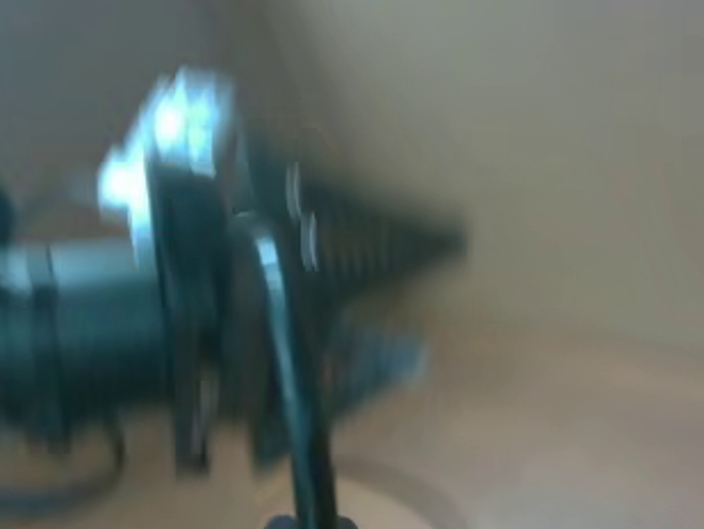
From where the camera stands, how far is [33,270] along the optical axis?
0.218 m

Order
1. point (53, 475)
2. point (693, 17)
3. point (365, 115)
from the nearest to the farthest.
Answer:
point (693, 17), point (53, 475), point (365, 115)

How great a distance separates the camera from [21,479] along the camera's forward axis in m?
0.848

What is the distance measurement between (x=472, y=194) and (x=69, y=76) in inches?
19.29

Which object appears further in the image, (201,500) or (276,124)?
(276,124)

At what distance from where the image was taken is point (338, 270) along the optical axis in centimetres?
22.1

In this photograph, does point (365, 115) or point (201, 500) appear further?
point (365, 115)

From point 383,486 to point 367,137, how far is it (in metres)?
0.475

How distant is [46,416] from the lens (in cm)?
21.3

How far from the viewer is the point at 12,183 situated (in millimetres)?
824

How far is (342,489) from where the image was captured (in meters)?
0.720

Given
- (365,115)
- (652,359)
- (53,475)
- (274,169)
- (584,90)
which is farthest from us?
(365,115)

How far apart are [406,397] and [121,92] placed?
0.495m

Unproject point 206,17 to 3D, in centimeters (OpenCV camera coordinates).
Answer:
(-18.5, -31.2, 92.8)

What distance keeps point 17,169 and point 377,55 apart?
44.0cm

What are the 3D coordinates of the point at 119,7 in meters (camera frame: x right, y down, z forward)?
(-0.278, -0.306, 0.871)

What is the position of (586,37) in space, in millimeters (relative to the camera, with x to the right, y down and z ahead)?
(200, -194, 645)

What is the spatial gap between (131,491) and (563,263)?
1.827 feet

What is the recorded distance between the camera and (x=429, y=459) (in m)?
0.717

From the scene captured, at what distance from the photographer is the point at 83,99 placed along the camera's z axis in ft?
2.814

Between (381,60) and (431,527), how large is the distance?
0.534m

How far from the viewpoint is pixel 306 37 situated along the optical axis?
98.8cm

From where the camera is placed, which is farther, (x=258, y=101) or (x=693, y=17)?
(x=258, y=101)
